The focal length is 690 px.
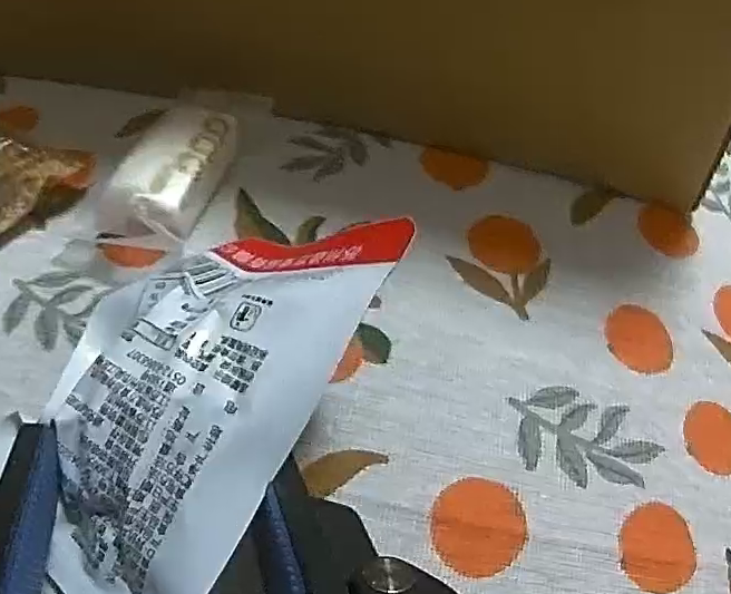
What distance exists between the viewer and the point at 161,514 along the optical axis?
10.1 centimetres

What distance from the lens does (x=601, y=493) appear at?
13.7cm

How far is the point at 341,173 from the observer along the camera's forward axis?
19.1cm

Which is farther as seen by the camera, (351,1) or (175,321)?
(351,1)

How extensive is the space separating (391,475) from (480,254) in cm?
6.6

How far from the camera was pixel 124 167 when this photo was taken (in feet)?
0.54

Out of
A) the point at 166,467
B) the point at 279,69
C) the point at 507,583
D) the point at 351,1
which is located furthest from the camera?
the point at 279,69

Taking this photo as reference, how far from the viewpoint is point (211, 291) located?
4.75 inches

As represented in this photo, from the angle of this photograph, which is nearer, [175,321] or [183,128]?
[175,321]

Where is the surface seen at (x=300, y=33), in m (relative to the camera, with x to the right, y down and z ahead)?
(-0.015, -0.072, 0.180)

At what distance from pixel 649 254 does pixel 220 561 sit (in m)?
0.14

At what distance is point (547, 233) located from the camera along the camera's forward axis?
184 millimetres

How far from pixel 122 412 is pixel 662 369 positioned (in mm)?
126

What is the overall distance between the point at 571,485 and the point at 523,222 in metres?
0.08

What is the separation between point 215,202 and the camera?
0.18 m

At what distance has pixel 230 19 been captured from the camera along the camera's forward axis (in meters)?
0.18

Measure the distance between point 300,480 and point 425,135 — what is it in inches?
4.91

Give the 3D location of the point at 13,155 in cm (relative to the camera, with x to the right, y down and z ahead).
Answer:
(-9.1, -3.8, 16.0)

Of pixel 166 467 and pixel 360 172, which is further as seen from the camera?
pixel 360 172

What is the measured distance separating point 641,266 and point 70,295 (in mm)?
150

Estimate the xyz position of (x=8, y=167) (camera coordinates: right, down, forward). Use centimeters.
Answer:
(-9.1, -3.4, 15.7)

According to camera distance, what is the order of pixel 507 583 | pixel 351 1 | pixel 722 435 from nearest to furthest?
pixel 507 583, pixel 722 435, pixel 351 1

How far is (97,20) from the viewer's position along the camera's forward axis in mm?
188
